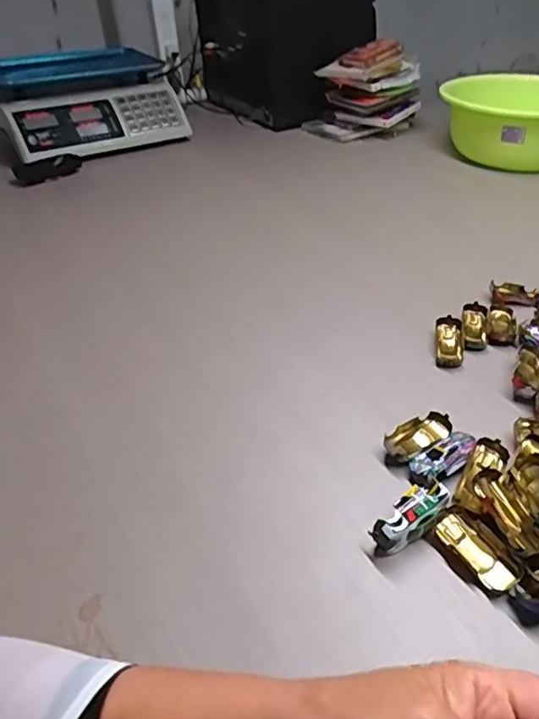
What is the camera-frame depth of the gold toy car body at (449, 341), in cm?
57.5
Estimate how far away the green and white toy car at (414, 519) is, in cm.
39.2
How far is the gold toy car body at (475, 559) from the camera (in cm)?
38.1
